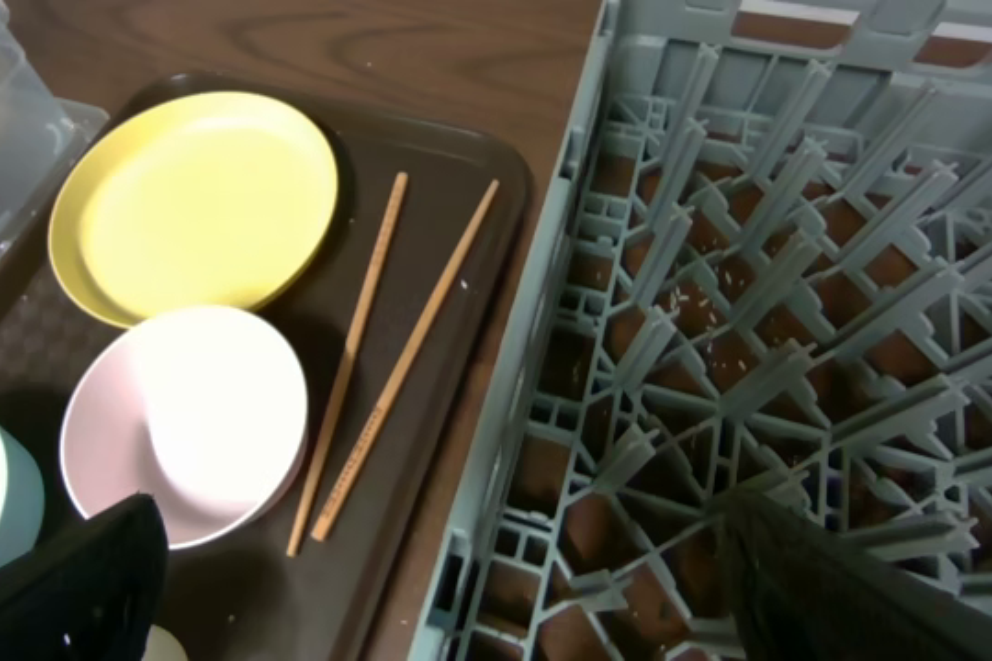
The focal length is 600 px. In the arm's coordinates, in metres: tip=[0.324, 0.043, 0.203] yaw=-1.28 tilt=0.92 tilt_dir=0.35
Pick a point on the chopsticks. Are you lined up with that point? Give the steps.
Chopsticks: at (406, 360)
Spot straight below the gripper: (461, 600)
Gap right in the picture ≈ -0.031 m
Gap up in the picture ≈ 0.127 m
Picture right, in the arm's axes = (cos(yaw), sin(yaw)) = (cos(-1.28), sin(-1.28)) = (0.287, -0.958)
Picture up, in the arm's axes = (-sin(yaw), cos(yaw)) = (0.958, 0.287)
Move = gap right · picture right + gap up · picture up = -0.031 · (0.287, -0.958) + 0.127 · (0.958, 0.287) = (0.113, 0.066) m
Target = tip + move = (0.324, 0.043) + (0.113, 0.066) = (0.437, 0.109) m
Length of the move = √(0.113² + 0.066²) = 0.131 m
Lined up (within 0.02 m)? 0.131 ≥ 0.02, so no
